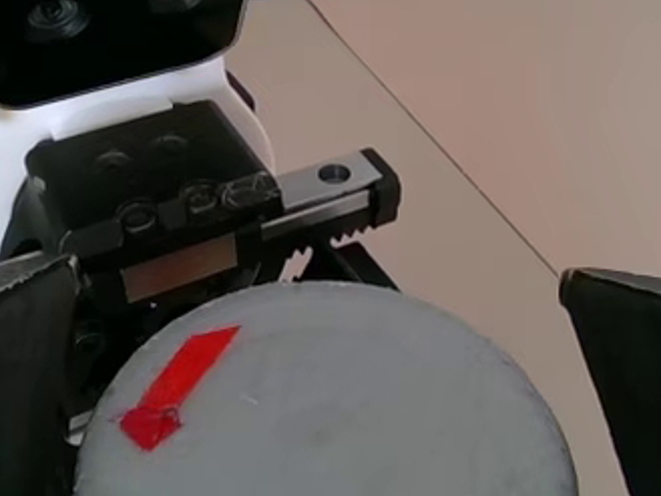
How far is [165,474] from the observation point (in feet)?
0.272

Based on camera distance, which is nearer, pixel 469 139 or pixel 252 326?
pixel 252 326

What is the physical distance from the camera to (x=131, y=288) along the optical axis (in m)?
0.125

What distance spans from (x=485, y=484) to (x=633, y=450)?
17 mm

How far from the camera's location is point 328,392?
0.090 m

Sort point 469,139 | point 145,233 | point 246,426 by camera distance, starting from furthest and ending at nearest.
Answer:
1. point 469,139
2. point 145,233
3. point 246,426

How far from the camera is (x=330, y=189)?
142 millimetres

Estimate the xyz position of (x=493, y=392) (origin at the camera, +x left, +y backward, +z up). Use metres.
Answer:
(-0.018, -0.093, -0.016)

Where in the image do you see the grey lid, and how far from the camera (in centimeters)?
(330, 458), 8.5 centimeters

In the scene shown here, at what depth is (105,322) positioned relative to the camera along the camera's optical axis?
128 mm

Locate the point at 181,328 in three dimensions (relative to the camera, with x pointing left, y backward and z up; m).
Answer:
(0.019, -0.098, -0.010)

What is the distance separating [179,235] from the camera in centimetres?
12.3

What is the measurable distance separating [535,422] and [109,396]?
0.048m

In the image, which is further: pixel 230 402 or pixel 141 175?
pixel 141 175

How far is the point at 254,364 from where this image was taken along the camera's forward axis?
0.091 m

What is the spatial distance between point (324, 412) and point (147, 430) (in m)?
0.019

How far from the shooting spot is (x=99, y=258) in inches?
4.60
